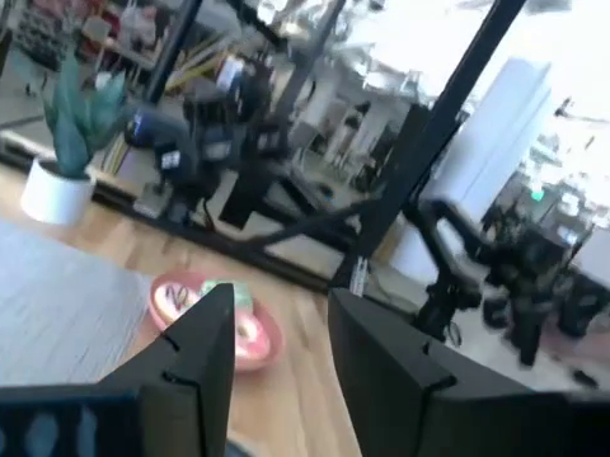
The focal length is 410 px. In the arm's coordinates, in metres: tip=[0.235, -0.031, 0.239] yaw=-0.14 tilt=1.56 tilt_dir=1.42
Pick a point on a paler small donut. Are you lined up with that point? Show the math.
Paler small donut: pixel (253, 344)
Going straight down, the gripper lands: below the picture
Offset right in the picture ~ 0.105 m
Offset up in the picture ~ 0.344 m
Picture right, in the arm's axes = (cos(yaw), sin(yaw)) = (cos(-0.14), sin(-0.14)) = (0.990, -0.140)
Picture up, in the arm's axes = (-sin(yaw), cos(yaw)) = (0.140, 0.990)
Move = offset right * picture right + offset up * picture up = 0.105 * (0.990, -0.140) + 0.344 * (0.140, 0.990) = (0.152, 0.326) m
New position = tip + move = (0.235, -0.031) + (0.152, 0.326) = (0.387, 0.295) m
Distance to move = sqrt(0.152**2 + 0.326**2) = 0.360 m
Lined up (within 0.02 m)? 0.360 >= 0.02, so no
